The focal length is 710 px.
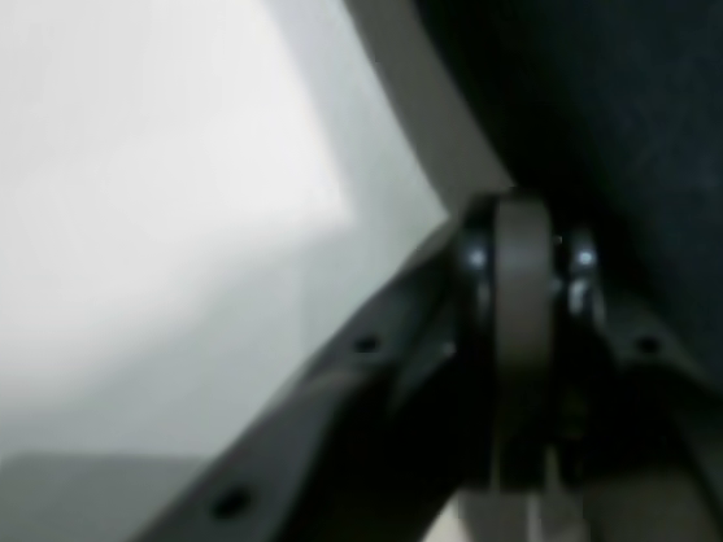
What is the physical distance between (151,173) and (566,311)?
67 millimetres

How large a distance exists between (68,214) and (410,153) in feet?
0.17

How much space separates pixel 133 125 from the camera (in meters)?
0.12

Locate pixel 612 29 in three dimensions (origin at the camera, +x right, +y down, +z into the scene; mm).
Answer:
(42, -41, 112)

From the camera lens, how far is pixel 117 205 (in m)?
0.12

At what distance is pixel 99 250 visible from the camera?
0.12m

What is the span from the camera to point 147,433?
0.12 m

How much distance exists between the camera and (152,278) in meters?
0.12

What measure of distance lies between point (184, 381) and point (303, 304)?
0.02 metres

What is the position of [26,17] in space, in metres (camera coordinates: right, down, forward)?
(-0.048, -0.038, 0.115)

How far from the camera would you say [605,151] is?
4.26 inches

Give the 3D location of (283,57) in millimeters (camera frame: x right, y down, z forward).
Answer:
(-12, -34, 117)

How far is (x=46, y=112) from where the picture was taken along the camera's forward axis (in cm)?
11.6

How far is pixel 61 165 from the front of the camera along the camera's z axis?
0.12 m

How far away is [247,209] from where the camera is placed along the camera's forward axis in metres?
0.12

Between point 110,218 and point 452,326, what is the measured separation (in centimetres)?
5.6

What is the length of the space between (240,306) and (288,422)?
4.6 centimetres
